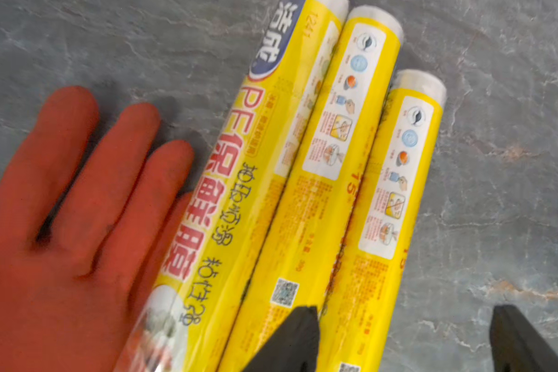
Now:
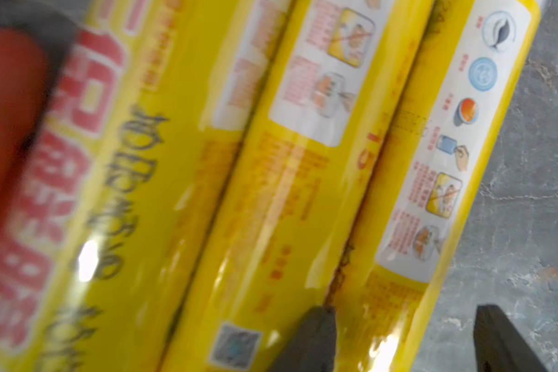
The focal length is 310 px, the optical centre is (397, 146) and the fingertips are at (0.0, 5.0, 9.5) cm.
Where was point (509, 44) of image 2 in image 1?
[422, 122]
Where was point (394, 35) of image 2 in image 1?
[362, 125]
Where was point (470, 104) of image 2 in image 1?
[404, 154]
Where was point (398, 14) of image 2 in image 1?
[363, 115]
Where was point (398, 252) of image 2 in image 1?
[371, 240]
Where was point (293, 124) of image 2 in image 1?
[313, 170]
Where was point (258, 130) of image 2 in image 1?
[295, 175]
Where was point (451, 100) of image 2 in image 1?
[394, 153]
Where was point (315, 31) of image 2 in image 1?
[323, 126]
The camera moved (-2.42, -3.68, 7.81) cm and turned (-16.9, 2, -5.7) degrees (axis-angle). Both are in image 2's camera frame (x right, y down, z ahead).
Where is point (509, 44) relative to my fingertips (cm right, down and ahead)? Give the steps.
Same point in image 1: (422, 122)
Lens distortion: small
Corrected for the turn = (422, 122) rotated by (16.9, -2, 5.7) degrees = (420, 28)
Shift in x = 420 − 509 = -89 px
Pixels from centre = 420 − 397 = 23 px
Depth = (focal length × move right − pixels from centre × move ahead) ÷ shift = (310 × (-2.42) − 23 × 7.81) ÷ (-89) = (-750.2 − 179.63) ÷ (-89) = -929.83 ÷ (-89) = 10.4 cm
Right of the camera ≈ 3.8 cm
Down from the camera ≈ -3.2 cm
From the fingertips = (right, down, depth) − fingertips = (3.8, -3.2, 10.4) − (0.0, 5.0, 9.5) = (3.8, -8.2, 0.9) cm
Is that point where the fingertips would close? no
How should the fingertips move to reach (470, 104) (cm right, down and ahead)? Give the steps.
Same point in image 1: (404, 154)
Lens distortion: small
Corrected for the turn = (404, 154) rotated by (16.9, -2, 5.7) degrees = (397, 61)
Shift in x = 397 − 470 = -73 px
Pixels from centre = 397 − 397 = 0 px
Depth = (focal length × move right − pixels from centre × move ahead) ÷ shift = (310 × (-2.42) − 0 × 7.81) ÷ (-73) = (-750.2 − 0) ÷ (-73) = -750.2 ÷ (-73) = 10.3 cm
Right of the camera = (x − centre x) × depth ÷ focal length = (470 − 397) × 10.3 ÷ 310 = 2.4 cm
Down from the camera = (y − centre y) × depth ÷ focal length = (104 − 146) × 10.3 ÷ 310 = -1.4 cm
From the fingertips = (right, down, depth) − fingertips = (2.4, -1.4, 10.3) − (0.0, 5.0, 9.5) = (2.4, -6.4, 0.8) cm
Is that point where the fingertips would close? no
